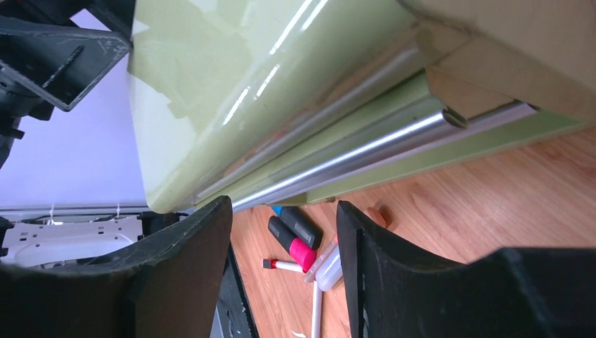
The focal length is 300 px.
[request] so is the pink highlighter at pixel <303, 253> left of the tool tip or what
[reply] no
[request] How far forward until the jaws are level with the pink highlighter at pixel <303, 253>? Measure in millimeters.
[reply] Approximately 66 mm.
